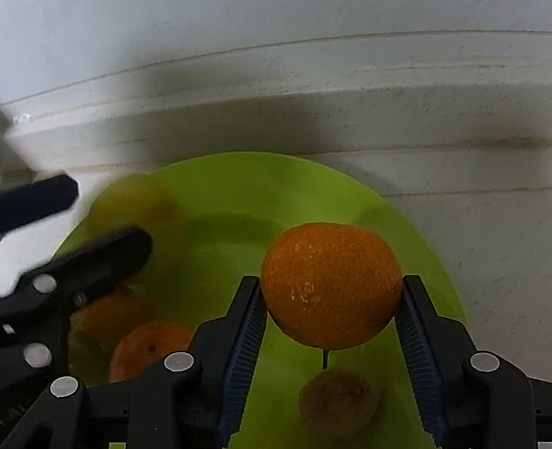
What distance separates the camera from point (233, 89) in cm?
19.1

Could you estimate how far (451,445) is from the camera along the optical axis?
0.066 meters

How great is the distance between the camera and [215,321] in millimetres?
100

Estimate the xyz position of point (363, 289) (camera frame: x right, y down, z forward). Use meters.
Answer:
(0.022, 0.017, 0.102)

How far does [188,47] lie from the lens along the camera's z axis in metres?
0.181

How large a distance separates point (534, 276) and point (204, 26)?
0.189m

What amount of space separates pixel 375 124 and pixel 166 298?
13.2cm

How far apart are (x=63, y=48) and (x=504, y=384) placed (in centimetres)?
24.4

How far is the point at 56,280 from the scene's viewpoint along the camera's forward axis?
0.107 meters

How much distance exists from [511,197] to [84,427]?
0.190 meters

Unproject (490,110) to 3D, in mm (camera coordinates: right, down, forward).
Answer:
(102, -53, 166)

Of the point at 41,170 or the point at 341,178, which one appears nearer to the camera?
the point at 341,178

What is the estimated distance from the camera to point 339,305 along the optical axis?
0.102 meters

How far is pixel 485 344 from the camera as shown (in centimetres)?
14.1

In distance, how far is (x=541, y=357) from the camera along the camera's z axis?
0.130 m

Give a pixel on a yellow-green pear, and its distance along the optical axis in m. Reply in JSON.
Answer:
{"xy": [133, 205], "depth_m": 0.176}

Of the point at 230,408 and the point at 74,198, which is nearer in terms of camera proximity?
the point at 230,408

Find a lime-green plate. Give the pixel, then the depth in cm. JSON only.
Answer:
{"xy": [427, 258], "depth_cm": 14.6}

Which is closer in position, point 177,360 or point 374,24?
point 177,360
